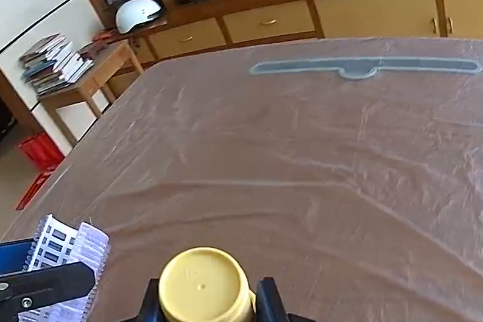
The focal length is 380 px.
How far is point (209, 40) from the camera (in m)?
1.775
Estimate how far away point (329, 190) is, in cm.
26.6
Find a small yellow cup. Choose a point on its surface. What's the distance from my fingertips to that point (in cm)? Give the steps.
Where the fingertips would meet: pixel (216, 309), depth ≈ 12.9 cm
Small yellow cup: pixel (210, 311), depth ≈ 10.1 cm
Forward = object depth - fingertip depth = 10.1 - 12.9 = -2.8 cm
Right of the fingertips ≈ -0.2 cm
Down from the fingertips ≈ -0.8 cm
Straight-line distance = sqrt(forward^2 + right^2 + down^2) = sqrt((-2.8)^2 + (-0.2)^2 + (-0.8)^2) = 2.9 cm
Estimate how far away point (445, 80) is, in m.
0.296
